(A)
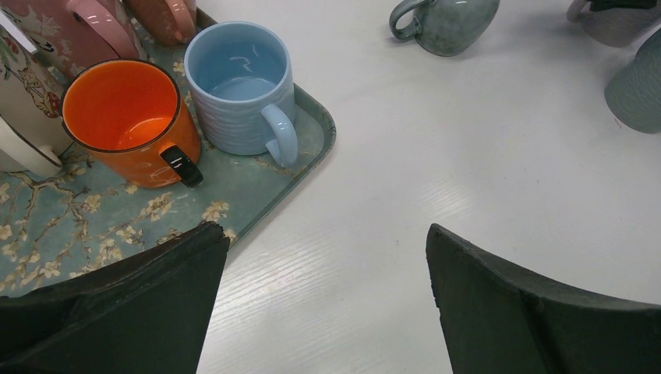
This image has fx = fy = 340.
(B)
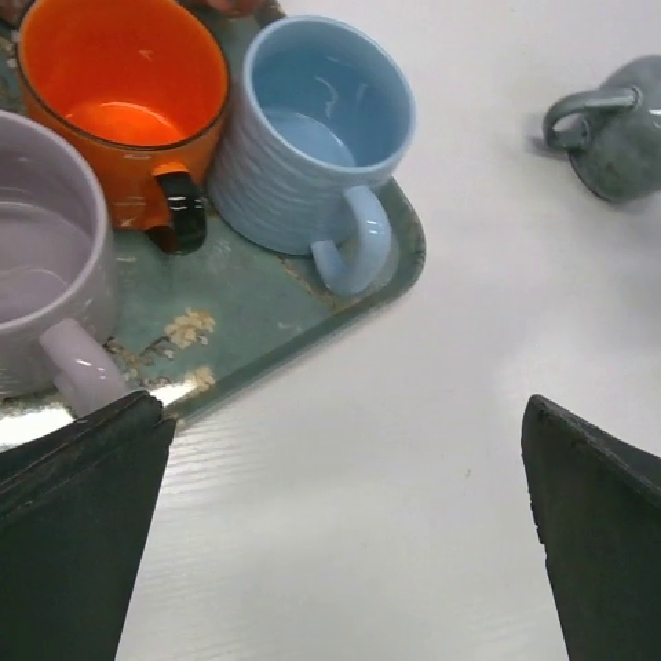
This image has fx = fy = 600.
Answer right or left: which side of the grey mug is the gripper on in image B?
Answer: left
